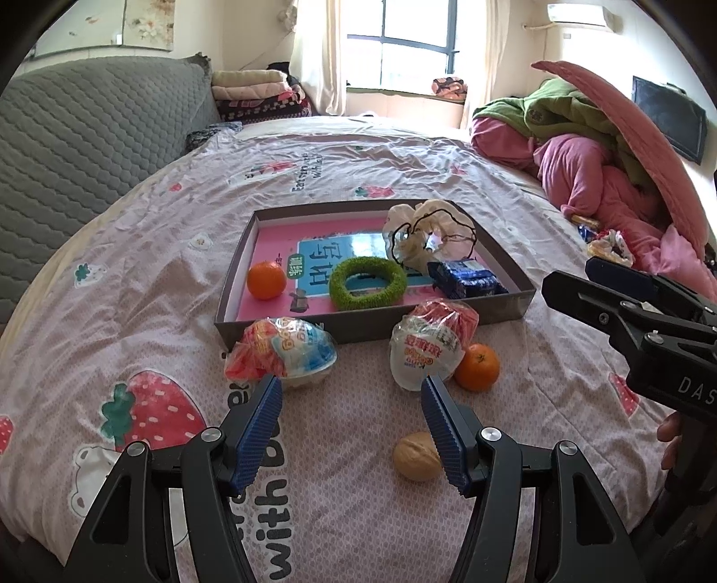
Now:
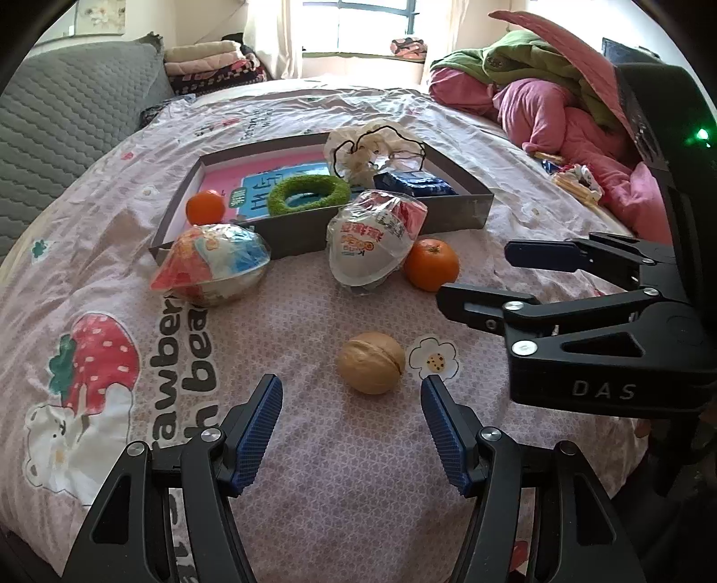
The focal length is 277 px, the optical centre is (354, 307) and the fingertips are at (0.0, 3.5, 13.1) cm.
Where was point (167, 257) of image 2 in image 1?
[242, 348]
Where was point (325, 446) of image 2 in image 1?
[377, 519]
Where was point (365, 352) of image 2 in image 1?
[417, 452]
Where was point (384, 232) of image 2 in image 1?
[443, 349]
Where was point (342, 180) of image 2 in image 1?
[399, 265]
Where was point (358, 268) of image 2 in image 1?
[417, 378]
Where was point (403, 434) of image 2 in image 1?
[438, 512]
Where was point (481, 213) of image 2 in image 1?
[523, 306]
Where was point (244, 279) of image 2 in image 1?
[315, 377]
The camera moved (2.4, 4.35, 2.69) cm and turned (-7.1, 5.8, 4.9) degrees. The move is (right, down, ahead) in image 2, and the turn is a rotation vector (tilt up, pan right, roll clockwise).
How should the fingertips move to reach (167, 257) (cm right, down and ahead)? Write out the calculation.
Match in image 1: (242, 348)
Lens distortion: too large to triangulate
Depth ≈ 13.8 cm
Right of the camera ≈ -11.3 cm
Down from the camera ≈ -3.1 cm
From the fingertips = (right, down, depth) - fingertips = (-11.3, -3.1, 13.8) - (0.0, 3.5, 13.1) = (-11.3, -6.6, 0.7) cm
Would the fingertips close on that exact spot? no
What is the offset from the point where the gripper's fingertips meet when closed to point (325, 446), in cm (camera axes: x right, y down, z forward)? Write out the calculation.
Match in image 1: (377, 519)
Lens distortion: too large to triangulate
Depth ≈ 12.2 cm
Right of the camera ≈ -1.4 cm
Down from the camera ≈ 6.7 cm
From the fingertips = (right, down, depth) - fingertips = (-1.4, 6.7, 12.2) - (0.0, 3.5, 13.1) = (-1.4, 3.2, -0.9) cm
Would the fingertips close on that exact spot? no
